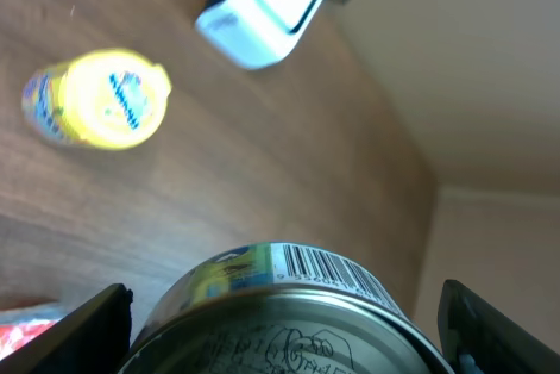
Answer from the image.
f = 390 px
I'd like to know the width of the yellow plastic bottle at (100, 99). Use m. 0.056 metres.
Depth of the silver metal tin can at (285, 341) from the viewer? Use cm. 7.8 centimetres.
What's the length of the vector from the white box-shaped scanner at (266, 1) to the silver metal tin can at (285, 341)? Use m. 0.337 metres.
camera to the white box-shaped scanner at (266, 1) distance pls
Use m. 0.356 metres.
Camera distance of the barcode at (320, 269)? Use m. 0.089 metres.
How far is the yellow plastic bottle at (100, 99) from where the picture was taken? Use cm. 21.4 centimetres.
